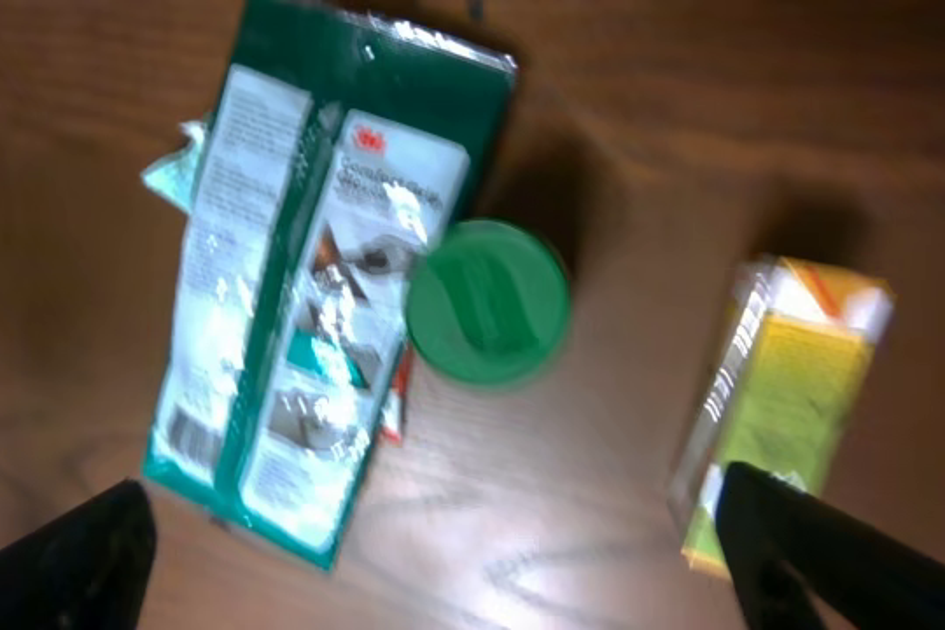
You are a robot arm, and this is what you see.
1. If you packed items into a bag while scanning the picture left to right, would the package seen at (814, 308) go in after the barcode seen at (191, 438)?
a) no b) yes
b)
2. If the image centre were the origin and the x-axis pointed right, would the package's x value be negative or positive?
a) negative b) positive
b)
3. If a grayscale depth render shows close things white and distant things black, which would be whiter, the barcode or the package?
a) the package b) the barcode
a)
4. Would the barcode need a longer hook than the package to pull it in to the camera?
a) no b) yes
b)
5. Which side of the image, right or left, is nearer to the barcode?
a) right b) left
b)
